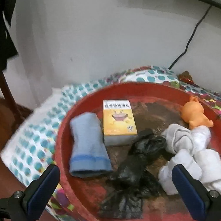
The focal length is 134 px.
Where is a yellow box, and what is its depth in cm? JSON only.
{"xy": [118, 120], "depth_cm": 21.7}
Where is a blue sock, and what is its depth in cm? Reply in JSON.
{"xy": [87, 149], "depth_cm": 16.3}
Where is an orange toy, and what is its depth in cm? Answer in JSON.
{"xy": [194, 113], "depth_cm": 22.4}
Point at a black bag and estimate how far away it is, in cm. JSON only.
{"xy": [136, 170], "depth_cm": 15.2}
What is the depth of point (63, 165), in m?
0.148
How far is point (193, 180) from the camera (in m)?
0.077
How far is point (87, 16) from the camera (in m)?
0.388
